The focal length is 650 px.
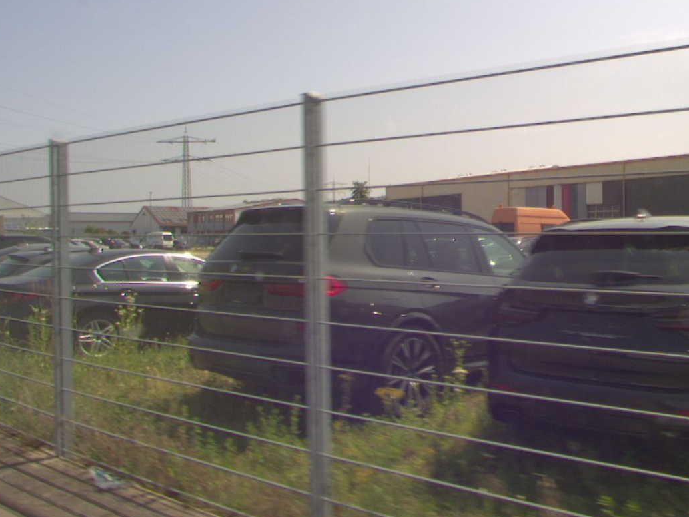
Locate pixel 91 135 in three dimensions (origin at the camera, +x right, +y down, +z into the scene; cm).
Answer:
(-156, -75, 444)

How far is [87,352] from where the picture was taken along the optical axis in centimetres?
844

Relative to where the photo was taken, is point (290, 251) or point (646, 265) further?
point (290, 251)

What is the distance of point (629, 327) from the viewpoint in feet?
11.2

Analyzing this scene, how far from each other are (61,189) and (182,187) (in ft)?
4.68

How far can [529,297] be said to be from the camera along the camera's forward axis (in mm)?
2314

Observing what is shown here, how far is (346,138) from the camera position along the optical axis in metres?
2.91

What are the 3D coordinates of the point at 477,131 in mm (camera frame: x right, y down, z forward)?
(521, -476, 2500)

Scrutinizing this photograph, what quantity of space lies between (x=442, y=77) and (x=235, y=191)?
4.60 feet

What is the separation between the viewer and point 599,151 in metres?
2.18

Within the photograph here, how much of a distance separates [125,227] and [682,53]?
10.8ft

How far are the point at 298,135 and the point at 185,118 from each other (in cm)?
88

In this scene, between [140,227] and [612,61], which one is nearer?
[612,61]

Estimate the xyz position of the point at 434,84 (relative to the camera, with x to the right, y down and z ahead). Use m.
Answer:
(0.36, -0.68, 2.60)

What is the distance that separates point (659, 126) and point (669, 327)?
1635 mm

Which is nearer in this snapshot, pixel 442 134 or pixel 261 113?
pixel 442 134

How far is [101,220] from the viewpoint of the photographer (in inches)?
178

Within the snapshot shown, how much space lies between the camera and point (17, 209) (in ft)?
17.5

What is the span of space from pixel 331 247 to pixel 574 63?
1.31m

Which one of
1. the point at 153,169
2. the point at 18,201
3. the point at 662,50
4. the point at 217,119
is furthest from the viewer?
the point at 18,201

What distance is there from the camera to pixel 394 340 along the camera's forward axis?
5326 millimetres

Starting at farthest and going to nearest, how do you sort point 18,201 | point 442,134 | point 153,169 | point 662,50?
point 18,201 > point 153,169 > point 442,134 > point 662,50

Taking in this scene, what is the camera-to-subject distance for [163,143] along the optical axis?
383 cm
